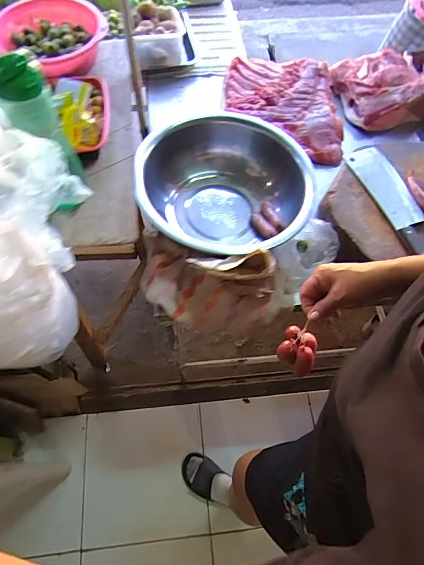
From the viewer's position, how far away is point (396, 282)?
0.472 metres

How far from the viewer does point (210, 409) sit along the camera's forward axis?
1.277m

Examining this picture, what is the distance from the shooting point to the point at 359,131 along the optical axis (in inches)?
40.06

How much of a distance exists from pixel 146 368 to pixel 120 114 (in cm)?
89.5

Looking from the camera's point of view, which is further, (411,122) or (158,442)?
(158,442)

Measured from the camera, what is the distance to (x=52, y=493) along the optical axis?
1129 millimetres

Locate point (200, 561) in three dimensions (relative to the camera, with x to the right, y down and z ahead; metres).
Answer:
(-0.034, 0.830, 1.100)

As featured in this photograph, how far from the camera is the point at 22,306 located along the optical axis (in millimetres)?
494

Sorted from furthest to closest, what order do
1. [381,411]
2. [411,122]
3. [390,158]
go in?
[411,122] > [390,158] > [381,411]

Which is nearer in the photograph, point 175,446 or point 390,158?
point 390,158

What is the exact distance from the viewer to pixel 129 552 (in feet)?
3.609

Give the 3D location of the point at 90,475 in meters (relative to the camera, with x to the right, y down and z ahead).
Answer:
(-0.382, 0.607, 1.160)

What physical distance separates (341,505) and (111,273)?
4.425ft

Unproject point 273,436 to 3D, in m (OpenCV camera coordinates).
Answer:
(0.206, 0.515, 1.240)

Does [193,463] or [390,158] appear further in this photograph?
[193,463]

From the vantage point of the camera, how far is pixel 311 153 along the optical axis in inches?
36.97

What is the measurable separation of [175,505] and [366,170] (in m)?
1.106

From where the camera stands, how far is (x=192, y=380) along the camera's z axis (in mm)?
1334

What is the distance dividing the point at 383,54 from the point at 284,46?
151.2 centimetres

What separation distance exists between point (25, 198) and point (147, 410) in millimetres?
915

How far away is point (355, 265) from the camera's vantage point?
1.610 ft

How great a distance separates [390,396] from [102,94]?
31.52 inches

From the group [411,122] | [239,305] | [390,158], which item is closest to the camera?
[239,305]
